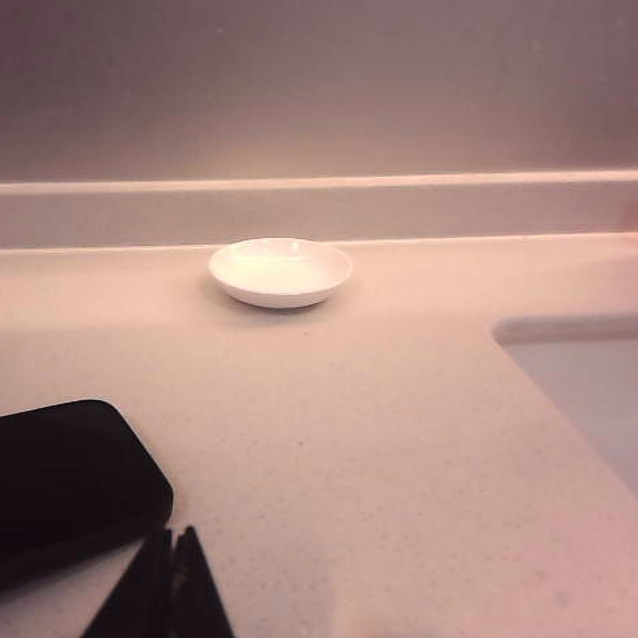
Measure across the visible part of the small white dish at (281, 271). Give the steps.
True size: about 9.9 cm
Opposite edges: (210, 274), (352, 274)
Size in the image = 352 - 210 = 142 px
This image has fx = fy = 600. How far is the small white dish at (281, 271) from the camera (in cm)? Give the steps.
Depth = focal length * true size / size in the image = 600 * 9.9 / 142 = 41.8 cm
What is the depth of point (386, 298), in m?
0.43
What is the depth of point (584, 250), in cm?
51.5
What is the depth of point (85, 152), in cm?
49.4
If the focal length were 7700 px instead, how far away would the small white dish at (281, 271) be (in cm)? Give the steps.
Depth = focal length * true size / size in the image = 7700 * 9.9 / 142 = 536.8 cm
